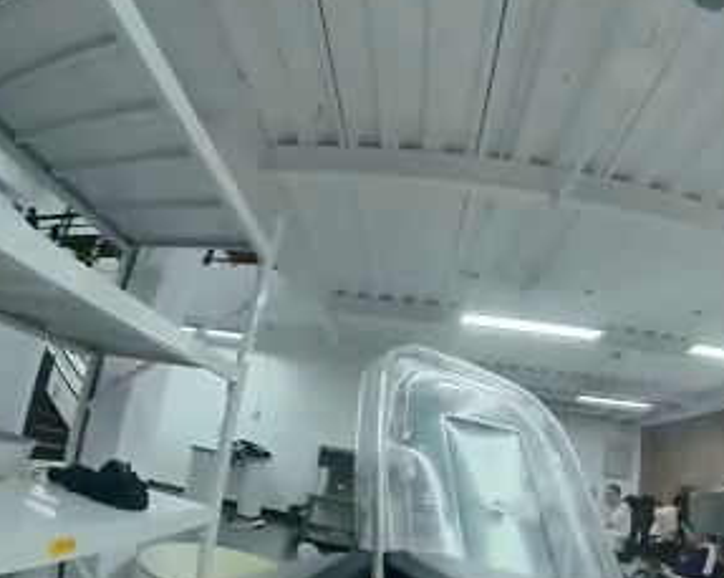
Between pixel (11, 379) and pixel (664, 94), the one closer to the camera is pixel (664, 94).
From the lens, pixel (604, 198) is about one hundred ninety-two centimetres away.
Of pixel (490, 268) and pixel (150, 266), nearest the camera position is pixel (150, 266).
Pixel (490, 268) and pixel (664, 94) sit about one hundred ninety-two centimetres from each other.
From the look of it, pixel (682, 559) is one hundred seventy-three centimetres from the camera.
Along the camera's viewing axis, pixel (281, 162) is two hundred twenty-three centimetres out.
The Euclidean distance from pixel (281, 162) to pixel (604, 198) measures one hundred eighty-one centimetres.
